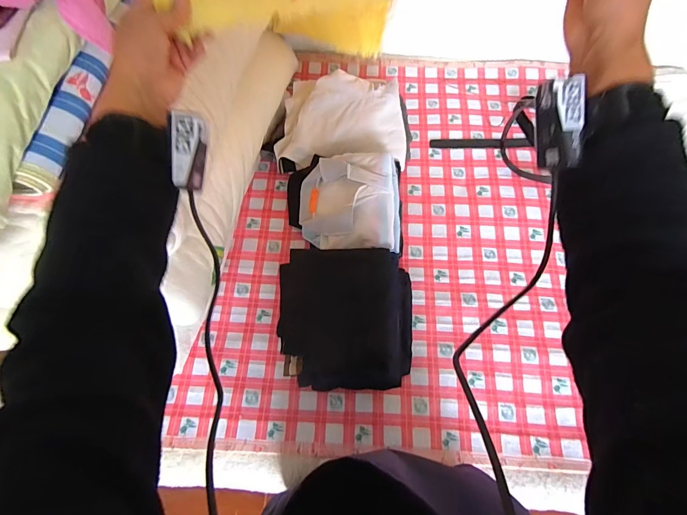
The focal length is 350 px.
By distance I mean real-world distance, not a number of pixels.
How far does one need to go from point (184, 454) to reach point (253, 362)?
0.24 m

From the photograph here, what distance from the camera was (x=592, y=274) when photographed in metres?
0.28

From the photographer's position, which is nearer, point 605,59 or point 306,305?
point 605,59

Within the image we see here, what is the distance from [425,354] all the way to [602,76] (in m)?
0.69

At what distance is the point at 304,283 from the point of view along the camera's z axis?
2.518 ft

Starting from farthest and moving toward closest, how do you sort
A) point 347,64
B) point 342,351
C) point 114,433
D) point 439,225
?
1. point 347,64
2. point 439,225
3. point 342,351
4. point 114,433

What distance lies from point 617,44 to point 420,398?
2.419ft

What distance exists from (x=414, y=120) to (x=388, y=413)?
860 millimetres

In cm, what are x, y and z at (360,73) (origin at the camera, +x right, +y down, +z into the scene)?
(5.8, -62.9, 120.8)

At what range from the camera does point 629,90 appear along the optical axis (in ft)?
0.89

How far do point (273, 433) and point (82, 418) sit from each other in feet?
2.11

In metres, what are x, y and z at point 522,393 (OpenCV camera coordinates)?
(0.413, 0.315, 0.820)

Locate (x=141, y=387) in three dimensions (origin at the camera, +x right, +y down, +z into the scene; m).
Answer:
(-0.149, 0.096, 0.262)

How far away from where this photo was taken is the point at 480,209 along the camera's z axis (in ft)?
3.31

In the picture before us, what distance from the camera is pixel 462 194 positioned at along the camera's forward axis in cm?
102.8

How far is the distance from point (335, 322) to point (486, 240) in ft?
1.69

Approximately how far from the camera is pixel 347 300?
0.72m

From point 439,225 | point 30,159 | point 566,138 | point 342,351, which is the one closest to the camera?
point 566,138

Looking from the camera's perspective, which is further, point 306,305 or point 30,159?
point 306,305

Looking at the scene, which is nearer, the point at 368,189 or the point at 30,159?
the point at 30,159

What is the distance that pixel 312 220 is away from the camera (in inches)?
35.97

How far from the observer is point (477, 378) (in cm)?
83.3

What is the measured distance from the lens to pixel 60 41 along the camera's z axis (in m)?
0.42
